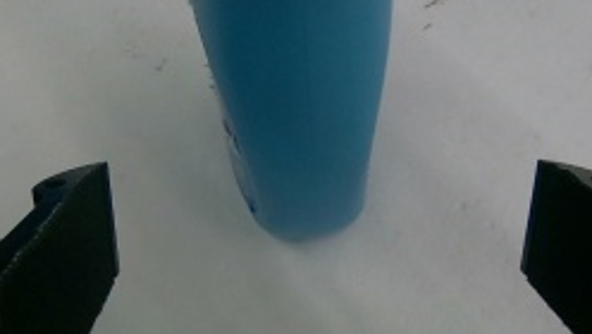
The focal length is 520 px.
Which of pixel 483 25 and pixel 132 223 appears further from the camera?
pixel 483 25

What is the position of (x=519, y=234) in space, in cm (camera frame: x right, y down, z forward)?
(8.0, 2.4, 19.3)

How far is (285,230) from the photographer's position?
18.8 cm

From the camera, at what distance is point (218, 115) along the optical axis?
0.731 feet

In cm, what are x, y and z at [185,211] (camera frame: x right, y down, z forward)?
(-4.4, 1.7, 20.3)

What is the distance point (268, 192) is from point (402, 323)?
6.6 cm

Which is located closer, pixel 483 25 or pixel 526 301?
pixel 526 301

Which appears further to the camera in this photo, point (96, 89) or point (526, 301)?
point (96, 89)

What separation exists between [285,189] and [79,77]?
0.435 feet

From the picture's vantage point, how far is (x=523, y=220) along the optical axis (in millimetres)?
195

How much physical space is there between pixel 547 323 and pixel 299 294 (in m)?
0.083

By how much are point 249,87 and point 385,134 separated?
10.2 cm

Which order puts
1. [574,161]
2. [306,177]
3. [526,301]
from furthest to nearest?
[574,161] → [526,301] → [306,177]

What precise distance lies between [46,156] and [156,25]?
0.269 feet

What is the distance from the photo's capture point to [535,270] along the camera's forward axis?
10.7cm

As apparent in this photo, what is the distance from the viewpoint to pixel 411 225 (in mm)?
196

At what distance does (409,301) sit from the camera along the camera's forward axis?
0.602 feet

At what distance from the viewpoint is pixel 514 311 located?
18.1cm

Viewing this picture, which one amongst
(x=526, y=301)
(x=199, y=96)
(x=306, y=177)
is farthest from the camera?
(x=199, y=96)

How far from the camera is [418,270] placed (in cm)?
18.8

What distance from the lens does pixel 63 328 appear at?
79mm

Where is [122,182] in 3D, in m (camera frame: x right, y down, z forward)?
(-0.072, 0.006, 0.210)

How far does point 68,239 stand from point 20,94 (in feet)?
0.601
